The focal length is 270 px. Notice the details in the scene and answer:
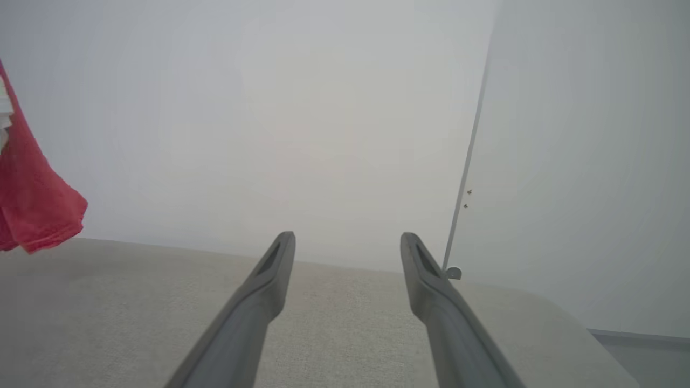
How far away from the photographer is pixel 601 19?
0.508 m

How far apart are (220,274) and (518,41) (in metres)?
0.733

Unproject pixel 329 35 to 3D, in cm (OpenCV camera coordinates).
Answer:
(-3.3, -36.4, 53.8)

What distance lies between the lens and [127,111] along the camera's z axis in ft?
2.032

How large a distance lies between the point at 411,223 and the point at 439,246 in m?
0.093

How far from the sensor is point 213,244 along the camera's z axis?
0.704m

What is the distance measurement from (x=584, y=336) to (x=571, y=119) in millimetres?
476

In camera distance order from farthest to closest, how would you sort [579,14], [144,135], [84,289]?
[144,135]
[579,14]
[84,289]

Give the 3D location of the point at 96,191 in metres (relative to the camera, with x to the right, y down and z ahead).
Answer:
(-0.664, -0.061, 0.687)

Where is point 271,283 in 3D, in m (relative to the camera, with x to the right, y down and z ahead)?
(-0.022, 0.021, 0.081)

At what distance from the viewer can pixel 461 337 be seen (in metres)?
0.066

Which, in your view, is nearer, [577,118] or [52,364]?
[52,364]

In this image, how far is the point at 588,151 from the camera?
1.986 feet

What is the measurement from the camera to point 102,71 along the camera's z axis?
0.596m

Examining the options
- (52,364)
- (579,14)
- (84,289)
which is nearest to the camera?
(52,364)

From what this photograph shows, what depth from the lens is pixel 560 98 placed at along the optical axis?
57.2 cm

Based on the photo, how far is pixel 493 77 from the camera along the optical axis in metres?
0.568

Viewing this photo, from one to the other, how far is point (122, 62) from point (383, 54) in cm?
58.9

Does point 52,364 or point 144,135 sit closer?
point 52,364

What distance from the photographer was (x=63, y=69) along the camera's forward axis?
0.600 meters

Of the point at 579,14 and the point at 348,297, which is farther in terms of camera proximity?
the point at 579,14

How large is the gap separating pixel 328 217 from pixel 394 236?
172mm

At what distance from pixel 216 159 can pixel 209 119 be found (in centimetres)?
9.0
